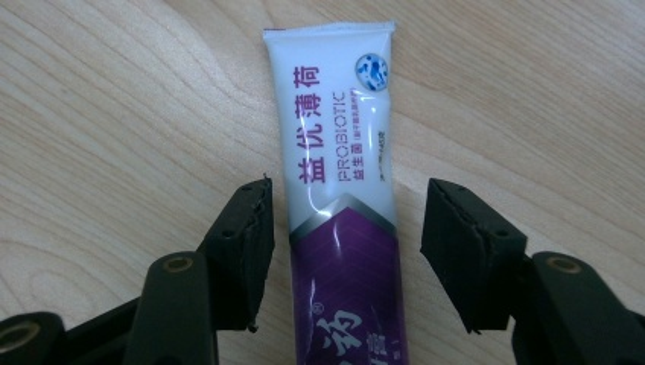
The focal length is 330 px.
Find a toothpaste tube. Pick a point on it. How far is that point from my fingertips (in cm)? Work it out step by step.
Where the fingertips would meet: pixel (348, 201), depth ≈ 11.2 cm
Toothpaste tube: pixel (330, 58), depth ≈ 10.7 cm
Ahead = object depth - fingertip depth = 10.7 - 11.2 = -0.5 cm
Right of the fingertips ≈ -0.6 cm
Down from the fingertips ≈ -4.7 cm
Distance = √(ahead² + right² + down²) = √((-0.5)² + (-0.6)² + (-4.7)²) = 4.8 cm
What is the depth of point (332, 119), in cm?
10.2
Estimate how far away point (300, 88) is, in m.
0.10
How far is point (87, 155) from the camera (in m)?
0.12
